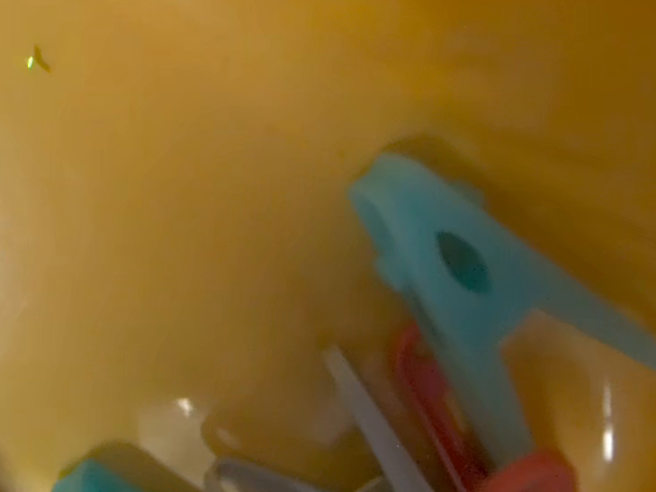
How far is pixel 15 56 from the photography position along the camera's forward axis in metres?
0.074

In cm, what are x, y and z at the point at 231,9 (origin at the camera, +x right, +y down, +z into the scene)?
(-1.4, -3.0, 8.1)

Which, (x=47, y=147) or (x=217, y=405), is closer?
(x=47, y=147)

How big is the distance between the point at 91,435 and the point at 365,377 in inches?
1.85

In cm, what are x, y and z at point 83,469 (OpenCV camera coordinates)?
(-4.1, 3.5, 9.5)

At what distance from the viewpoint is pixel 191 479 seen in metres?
0.103

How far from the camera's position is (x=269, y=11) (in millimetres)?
83

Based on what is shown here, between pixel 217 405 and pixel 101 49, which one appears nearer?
pixel 101 49

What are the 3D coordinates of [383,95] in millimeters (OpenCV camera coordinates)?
(7, -20, 91)

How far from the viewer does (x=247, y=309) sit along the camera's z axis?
0.096 meters

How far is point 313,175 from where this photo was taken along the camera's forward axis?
3.63 inches

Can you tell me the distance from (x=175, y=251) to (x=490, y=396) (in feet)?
0.172

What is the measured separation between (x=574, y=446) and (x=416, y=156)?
2.40 inches

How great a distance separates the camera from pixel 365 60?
89 mm

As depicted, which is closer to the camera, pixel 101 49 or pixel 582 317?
pixel 101 49

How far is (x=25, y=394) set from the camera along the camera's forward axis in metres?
0.089

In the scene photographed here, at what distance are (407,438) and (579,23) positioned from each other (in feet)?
0.213

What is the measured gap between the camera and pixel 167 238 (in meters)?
0.088

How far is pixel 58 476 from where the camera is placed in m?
0.096
